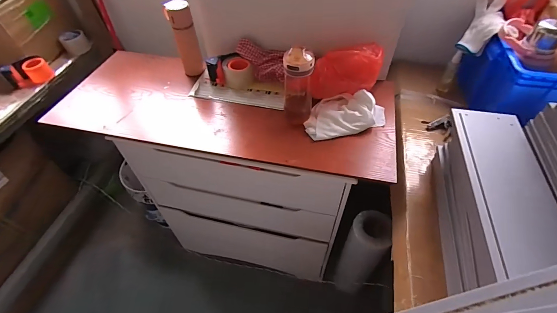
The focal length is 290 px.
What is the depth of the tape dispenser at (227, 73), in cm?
91.5
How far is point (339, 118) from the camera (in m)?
0.751
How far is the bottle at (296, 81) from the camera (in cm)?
73.6
